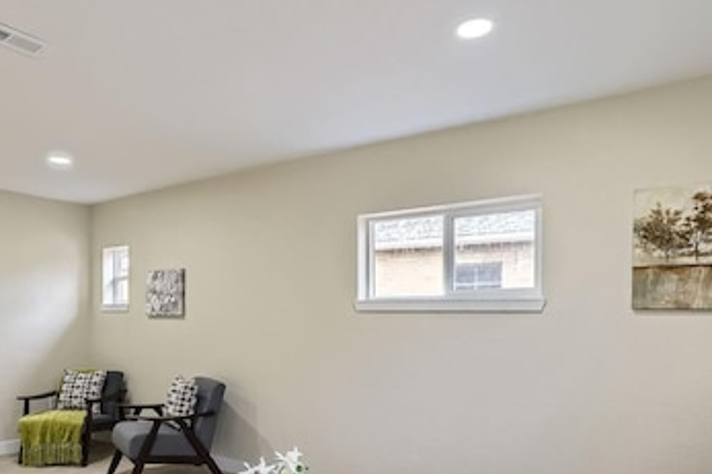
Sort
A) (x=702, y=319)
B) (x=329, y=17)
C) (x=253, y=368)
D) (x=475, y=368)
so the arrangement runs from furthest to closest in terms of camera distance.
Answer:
1. (x=253, y=368)
2. (x=475, y=368)
3. (x=702, y=319)
4. (x=329, y=17)

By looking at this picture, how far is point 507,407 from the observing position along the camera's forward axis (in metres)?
3.26

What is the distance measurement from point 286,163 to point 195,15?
7.01 feet

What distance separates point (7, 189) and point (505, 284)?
471 cm

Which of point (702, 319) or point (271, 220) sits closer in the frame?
point (702, 319)

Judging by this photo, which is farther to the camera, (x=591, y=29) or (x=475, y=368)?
(x=475, y=368)

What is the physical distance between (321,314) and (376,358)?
0.57 metres

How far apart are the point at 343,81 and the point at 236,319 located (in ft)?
7.81

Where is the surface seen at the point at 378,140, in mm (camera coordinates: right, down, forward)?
(128, -655, 3939)

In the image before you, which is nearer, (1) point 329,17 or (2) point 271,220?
(1) point 329,17

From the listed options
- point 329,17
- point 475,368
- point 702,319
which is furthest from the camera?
point 475,368

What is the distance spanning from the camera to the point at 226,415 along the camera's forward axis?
4.41m

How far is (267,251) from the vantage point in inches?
173

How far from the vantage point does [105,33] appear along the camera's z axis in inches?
93.5

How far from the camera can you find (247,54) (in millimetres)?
2610

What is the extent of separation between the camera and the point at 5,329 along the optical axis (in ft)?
15.8

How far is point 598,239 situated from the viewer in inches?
125

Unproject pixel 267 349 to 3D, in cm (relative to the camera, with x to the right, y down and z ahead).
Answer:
(-76, 96, 427)

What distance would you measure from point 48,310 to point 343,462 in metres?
3.65

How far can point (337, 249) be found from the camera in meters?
4.05

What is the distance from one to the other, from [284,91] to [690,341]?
2.51 m

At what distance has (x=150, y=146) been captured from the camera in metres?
3.89

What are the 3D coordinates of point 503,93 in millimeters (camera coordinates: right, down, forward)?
(781, -757, 3170)
